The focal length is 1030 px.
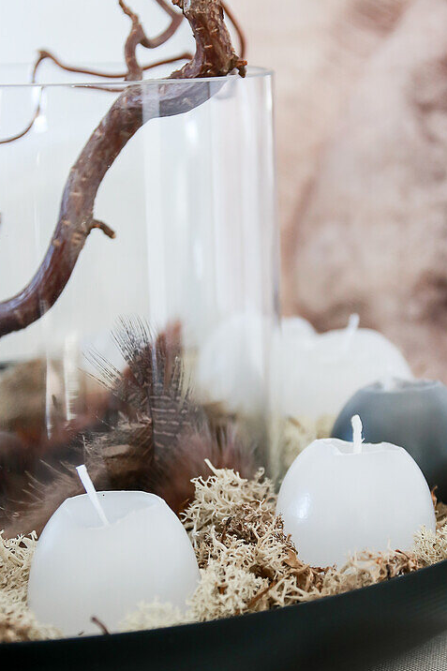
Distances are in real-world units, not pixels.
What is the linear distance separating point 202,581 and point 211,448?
112 millimetres

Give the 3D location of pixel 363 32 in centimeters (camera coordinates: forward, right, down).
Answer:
(102, 14, -29)

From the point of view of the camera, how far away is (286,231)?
1075 millimetres

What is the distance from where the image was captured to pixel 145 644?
0.32m

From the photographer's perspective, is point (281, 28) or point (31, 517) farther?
point (281, 28)

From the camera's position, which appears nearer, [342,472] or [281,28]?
[342,472]

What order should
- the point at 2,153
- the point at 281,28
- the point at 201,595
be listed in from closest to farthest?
the point at 201,595, the point at 2,153, the point at 281,28

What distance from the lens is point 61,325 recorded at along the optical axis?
44cm

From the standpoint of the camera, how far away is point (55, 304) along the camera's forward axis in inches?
17.2

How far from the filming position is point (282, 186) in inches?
42.3

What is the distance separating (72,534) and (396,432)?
0.19 m

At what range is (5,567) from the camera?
0.42 m

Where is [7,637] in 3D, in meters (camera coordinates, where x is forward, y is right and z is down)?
(0.33, -0.07, 0.10)

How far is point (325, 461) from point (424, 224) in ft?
2.15

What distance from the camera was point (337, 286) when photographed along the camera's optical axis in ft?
3.52

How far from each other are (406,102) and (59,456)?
695mm

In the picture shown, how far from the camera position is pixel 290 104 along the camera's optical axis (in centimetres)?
104

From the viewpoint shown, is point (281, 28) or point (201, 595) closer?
point (201, 595)

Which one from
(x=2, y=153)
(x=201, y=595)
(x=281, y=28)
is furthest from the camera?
(x=281, y=28)

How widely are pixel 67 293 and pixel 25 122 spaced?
0.23 ft

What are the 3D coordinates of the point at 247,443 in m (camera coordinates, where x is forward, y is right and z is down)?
(0.49, 0.01, 0.05)

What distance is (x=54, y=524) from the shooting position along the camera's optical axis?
1.24 ft

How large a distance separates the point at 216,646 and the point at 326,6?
0.81 metres
